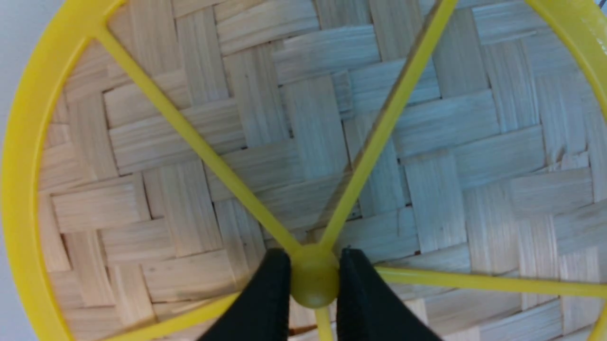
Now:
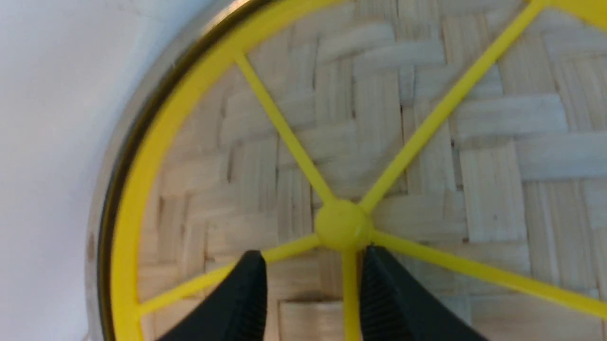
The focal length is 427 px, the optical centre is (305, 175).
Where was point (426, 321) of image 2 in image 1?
on the gripper
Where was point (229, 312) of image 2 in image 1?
on the gripper
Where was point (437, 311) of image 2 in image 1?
on the gripper
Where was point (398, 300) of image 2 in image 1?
on the gripper
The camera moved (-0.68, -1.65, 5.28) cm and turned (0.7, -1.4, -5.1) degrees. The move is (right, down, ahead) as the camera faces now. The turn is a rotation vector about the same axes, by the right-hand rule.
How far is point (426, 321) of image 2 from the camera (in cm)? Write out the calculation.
Match in image 1: it moves with the camera, so can't triangulate
Depth ≈ 8.0 cm
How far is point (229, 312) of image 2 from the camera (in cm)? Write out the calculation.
Match in image 1: it moves with the camera, so can't triangulate
Depth ≈ 8.3 cm
